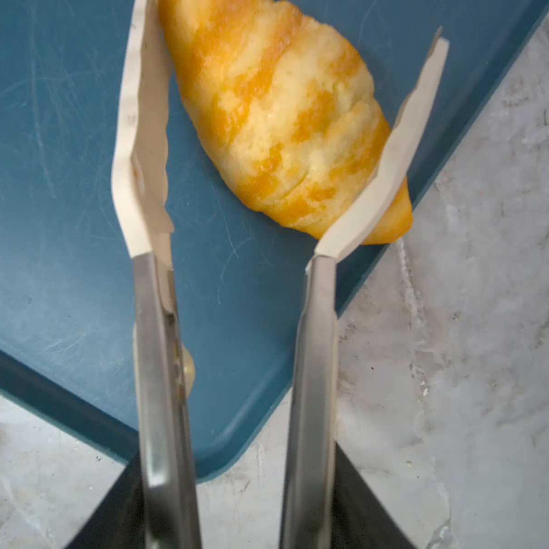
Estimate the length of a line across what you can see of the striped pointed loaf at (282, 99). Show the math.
Actual size ≈ 6.5 cm
Edges: (199, 138), (364, 63)
Size in the image = √((364 - 199)² + (138 - 63)²) = 181 px
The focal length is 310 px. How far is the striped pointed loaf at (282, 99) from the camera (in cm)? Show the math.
Distance from the camera = focal length · actual size / size in the image = 310 · 6.5 / 181 = 11.1 cm
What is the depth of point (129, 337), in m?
0.153
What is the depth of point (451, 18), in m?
0.159
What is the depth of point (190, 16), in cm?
10.6
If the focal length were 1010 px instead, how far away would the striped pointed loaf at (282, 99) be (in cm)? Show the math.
Distance from the camera = focal length · actual size / size in the image = 1010 · 6.5 / 181 = 36.3 cm
